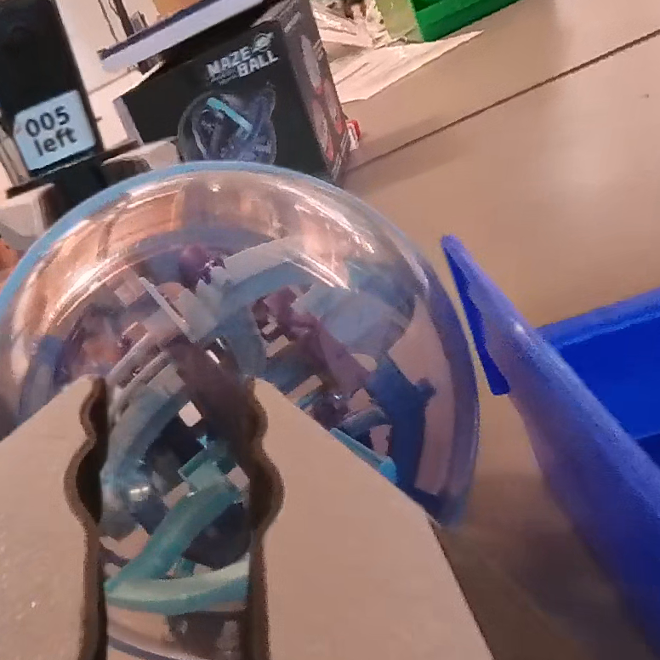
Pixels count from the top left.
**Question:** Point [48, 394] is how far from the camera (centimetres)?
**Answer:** About 15.9 cm.

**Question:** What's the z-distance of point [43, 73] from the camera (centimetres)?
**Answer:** About 34.5 cm.

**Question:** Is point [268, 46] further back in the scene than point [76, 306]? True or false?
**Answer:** True.

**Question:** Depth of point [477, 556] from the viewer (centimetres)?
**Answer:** About 9.2 cm.

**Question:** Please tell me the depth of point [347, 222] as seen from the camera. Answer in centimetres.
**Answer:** About 18.3 cm.

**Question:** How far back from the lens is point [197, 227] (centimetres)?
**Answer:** About 17.8 cm.

